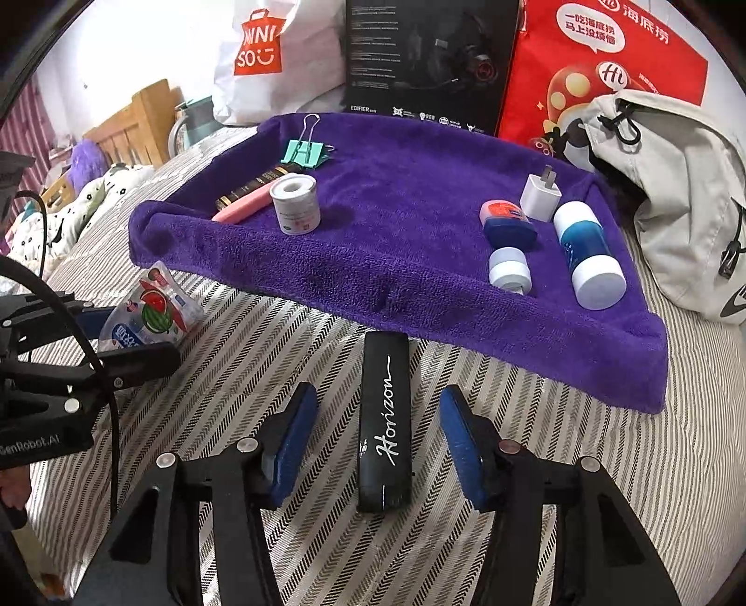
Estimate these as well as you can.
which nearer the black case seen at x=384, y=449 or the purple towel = black case
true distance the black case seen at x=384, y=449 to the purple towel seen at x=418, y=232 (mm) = 133
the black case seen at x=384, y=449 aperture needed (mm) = 20
